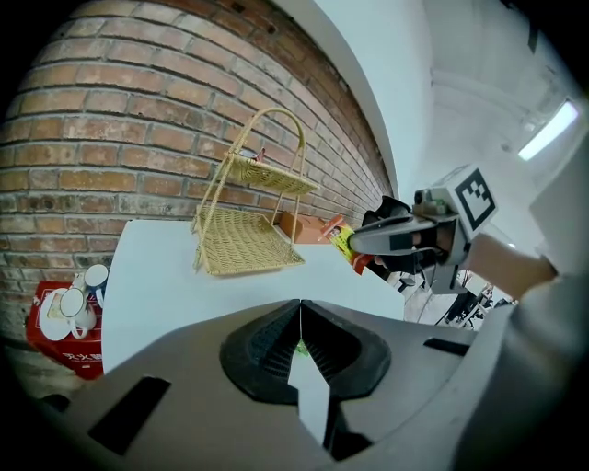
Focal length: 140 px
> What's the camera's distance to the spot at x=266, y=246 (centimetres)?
Roughly 39.0 centimetres.
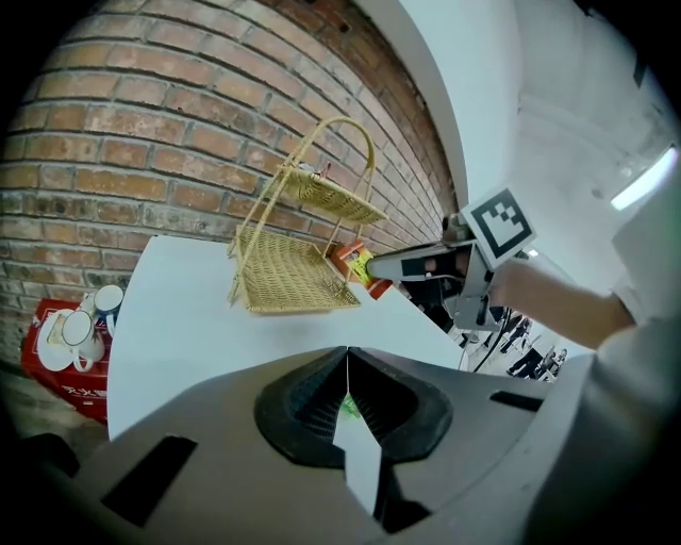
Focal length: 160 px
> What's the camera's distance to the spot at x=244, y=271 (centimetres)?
Roughly 24.1 centimetres.
